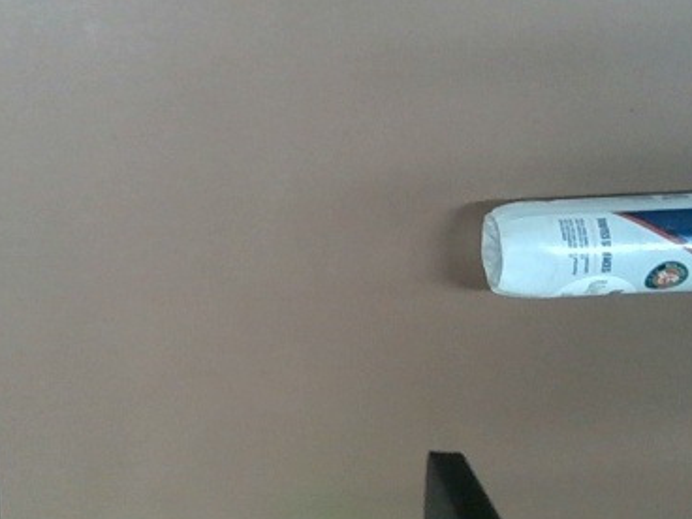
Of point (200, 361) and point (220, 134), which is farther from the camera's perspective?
point (200, 361)

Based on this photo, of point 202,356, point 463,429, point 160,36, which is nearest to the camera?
point 160,36

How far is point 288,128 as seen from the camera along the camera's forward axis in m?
0.562

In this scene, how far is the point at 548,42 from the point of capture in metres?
0.557

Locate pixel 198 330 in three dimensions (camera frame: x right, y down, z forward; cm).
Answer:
(-12.7, 6.0, 61.7)

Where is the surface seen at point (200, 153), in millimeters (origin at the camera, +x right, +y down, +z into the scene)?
(-115, -84, 563)

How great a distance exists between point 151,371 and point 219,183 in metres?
0.181

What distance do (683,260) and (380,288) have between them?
22.3cm

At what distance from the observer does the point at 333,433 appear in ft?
2.178

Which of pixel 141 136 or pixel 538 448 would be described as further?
pixel 538 448

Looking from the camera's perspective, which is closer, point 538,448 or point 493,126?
point 493,126

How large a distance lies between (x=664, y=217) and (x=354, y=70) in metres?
0.249

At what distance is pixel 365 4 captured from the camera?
0.534 metres

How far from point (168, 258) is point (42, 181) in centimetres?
11.9

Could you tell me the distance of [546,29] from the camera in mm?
553

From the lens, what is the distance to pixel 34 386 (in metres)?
0.624

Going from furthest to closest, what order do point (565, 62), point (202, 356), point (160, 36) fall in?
point (202, 356), point (565, 62), point (160, 36)

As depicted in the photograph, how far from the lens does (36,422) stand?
0.637 metres

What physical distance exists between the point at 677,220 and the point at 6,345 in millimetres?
544

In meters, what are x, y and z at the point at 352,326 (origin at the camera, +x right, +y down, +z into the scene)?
(0.004, 0.056, 0.628)

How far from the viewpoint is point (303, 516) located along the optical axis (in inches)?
27.28

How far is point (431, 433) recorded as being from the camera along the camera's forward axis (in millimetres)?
671

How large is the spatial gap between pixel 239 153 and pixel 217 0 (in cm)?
11.7
